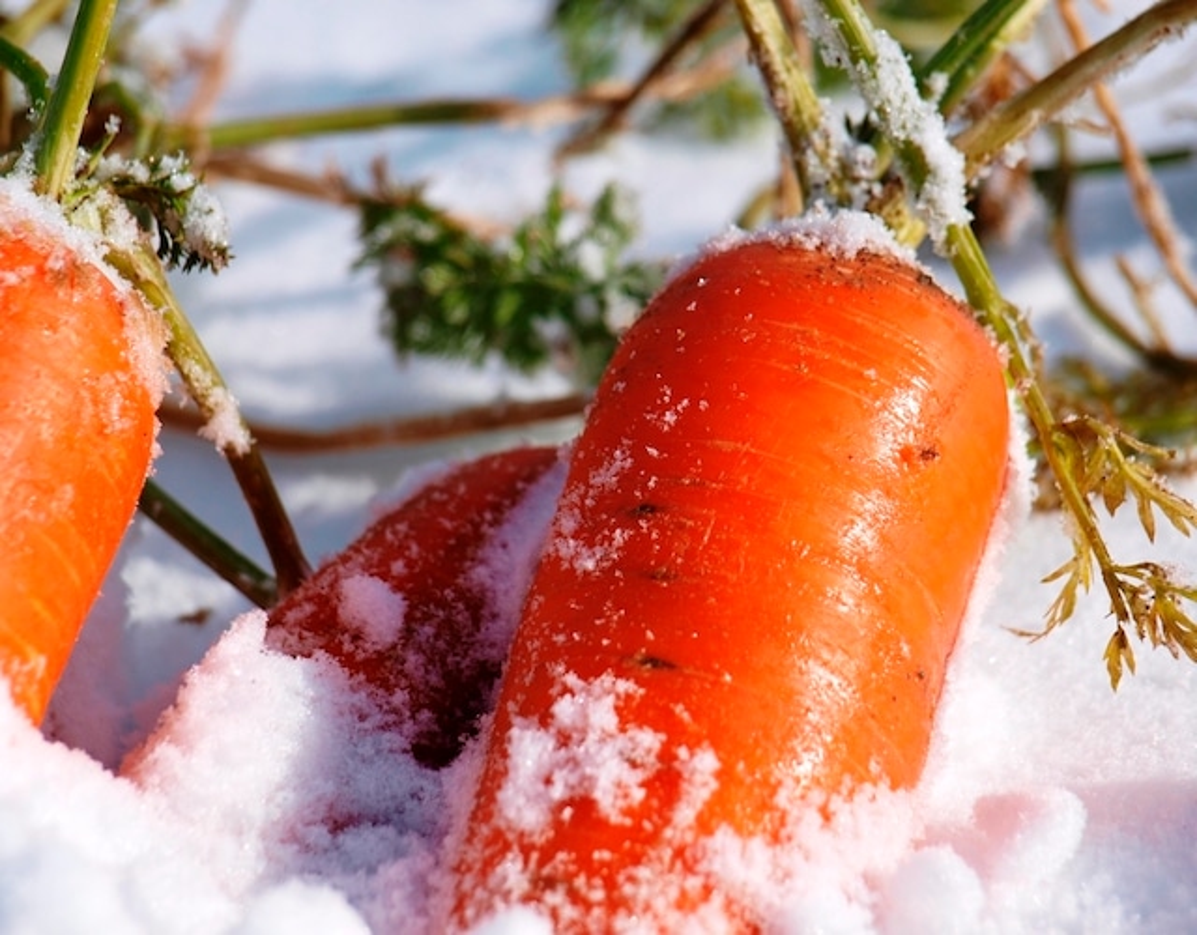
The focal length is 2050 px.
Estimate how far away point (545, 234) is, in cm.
32.0
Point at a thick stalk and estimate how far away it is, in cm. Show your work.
Position in the image: (223, 416)
Edges: (133, 251), (302, 580)
Apparent size = √((302 − 133)² + (580 − 251)²) = 370 px
Physical size ≈ 4.4 cm
Distance = focal length × physical size ÷ apparent size = 2050 × 4.4 ÷ 370 = 24.4 cm
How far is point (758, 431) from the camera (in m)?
0.22
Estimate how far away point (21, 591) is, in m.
0.21
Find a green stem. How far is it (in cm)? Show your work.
Position in the image: (1033, 397)
Edges: (958, 225), (1126, 618)
Apparent size = √((1126 − 958)² + (618 − 225)²) = 427 px
Physical size ≈ 5.0 cm
Distance = focal length × physical size ÷ apparent size = 2050 × 5.0 ÷ 427 = 24.0 cm
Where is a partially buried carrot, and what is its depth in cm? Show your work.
Position in the image: (741, 580)
Edges: (562, 928), (904, 260)
Apparent size = √((904 − 562)² + (928 − 260)²) = 750 px
Physical size ≈ 8.0 cm
Distance = focal length × physical size ÷ apparent size = 2050 × 8.0 ÷ 750 = 21.9 cm
